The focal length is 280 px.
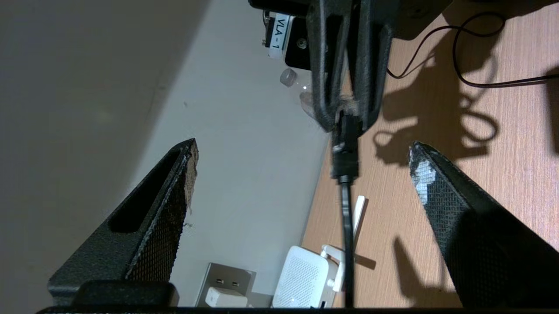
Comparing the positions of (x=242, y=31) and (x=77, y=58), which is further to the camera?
(x=242, y=31)

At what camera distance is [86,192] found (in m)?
0.423

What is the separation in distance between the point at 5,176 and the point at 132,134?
163 mm

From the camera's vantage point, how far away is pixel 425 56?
512 mm

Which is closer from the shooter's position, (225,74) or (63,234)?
(63,234)

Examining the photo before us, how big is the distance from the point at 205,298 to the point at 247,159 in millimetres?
271

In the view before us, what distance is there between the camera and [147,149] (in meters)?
0.471

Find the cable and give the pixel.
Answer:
(347, 218)

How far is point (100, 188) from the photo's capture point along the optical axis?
0.433 metres

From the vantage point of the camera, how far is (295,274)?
52.1 cm

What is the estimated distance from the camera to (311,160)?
0.624 metres

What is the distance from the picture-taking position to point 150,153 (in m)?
0.475

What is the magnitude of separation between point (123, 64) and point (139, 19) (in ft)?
0.262

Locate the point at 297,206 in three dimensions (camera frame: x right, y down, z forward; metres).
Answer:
(0.038, 0.097, 0.605)

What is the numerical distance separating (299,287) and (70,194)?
39.5 centimetres

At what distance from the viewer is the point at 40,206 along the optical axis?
0.390m

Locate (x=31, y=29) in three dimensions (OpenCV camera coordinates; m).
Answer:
(-0.336, -0.179, 0.380)
